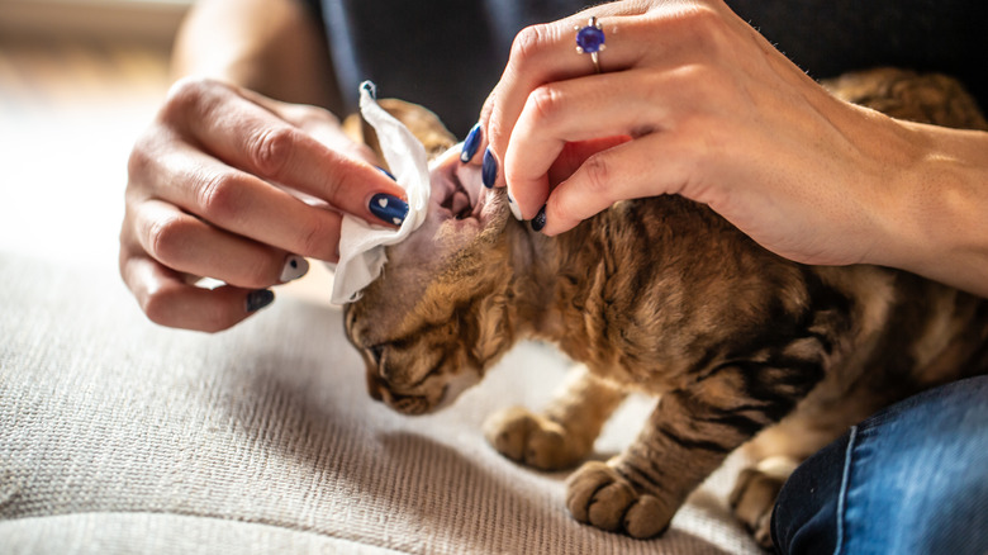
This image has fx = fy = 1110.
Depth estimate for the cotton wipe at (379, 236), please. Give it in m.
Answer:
0.363 meters
